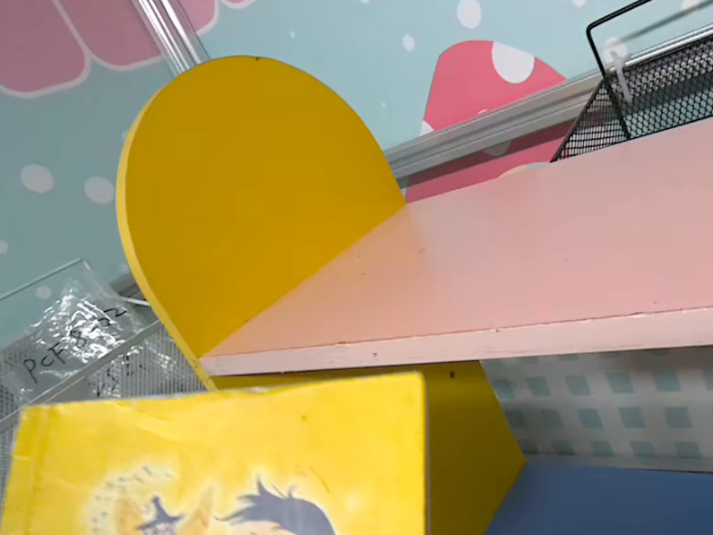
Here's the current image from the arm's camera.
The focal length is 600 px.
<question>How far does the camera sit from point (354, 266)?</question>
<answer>Approximately 41.8 cm.</answer>
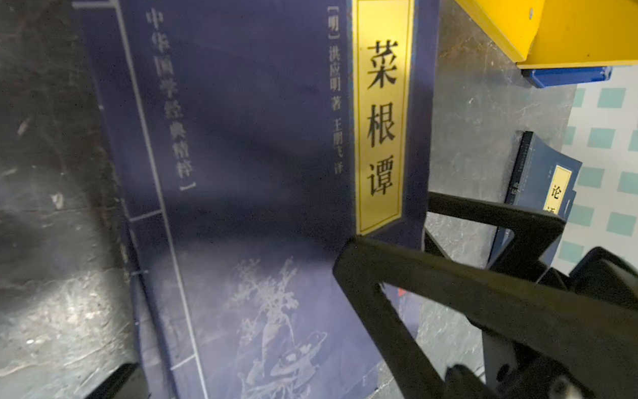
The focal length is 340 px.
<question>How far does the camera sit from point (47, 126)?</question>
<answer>Approximately 9.7 cm.</answer>
